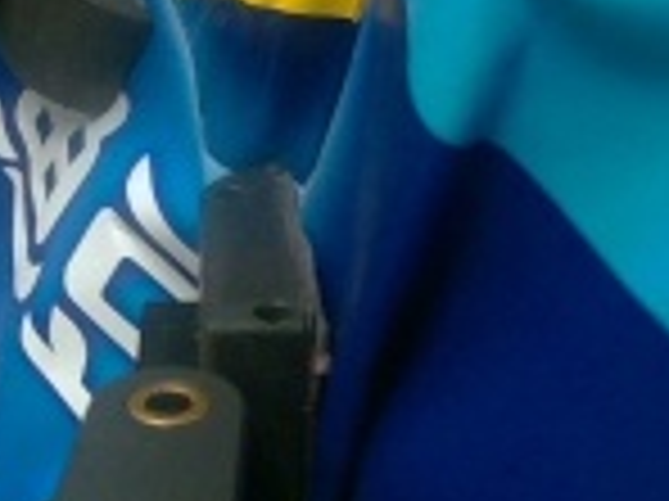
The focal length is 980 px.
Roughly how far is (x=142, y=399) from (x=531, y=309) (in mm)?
30

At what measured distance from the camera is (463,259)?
6.7 cm

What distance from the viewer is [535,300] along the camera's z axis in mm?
62

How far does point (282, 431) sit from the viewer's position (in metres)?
0.085

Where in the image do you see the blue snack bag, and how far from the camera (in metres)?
[598,227], 0.059 metres

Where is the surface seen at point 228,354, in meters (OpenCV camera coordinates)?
(-0.009, 0.009, 0.082)

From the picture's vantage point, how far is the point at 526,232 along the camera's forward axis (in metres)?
0.062

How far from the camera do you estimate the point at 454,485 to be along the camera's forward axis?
68mm

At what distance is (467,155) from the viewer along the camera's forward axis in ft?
0.212

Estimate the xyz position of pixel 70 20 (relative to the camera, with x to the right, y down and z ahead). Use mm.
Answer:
(-34, -29, 121)

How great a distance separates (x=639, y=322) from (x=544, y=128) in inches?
0.49

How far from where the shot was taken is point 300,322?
0.083m

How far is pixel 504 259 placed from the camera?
0.064 meters
